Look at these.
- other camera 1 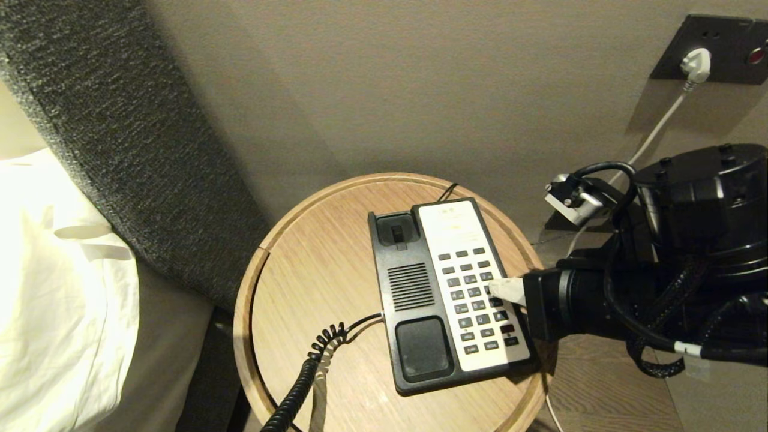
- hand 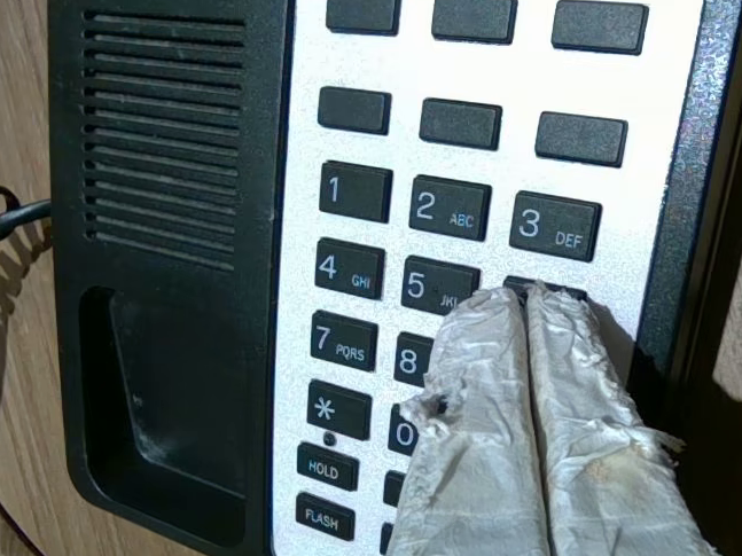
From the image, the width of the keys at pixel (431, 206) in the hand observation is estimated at 1.0 cm.
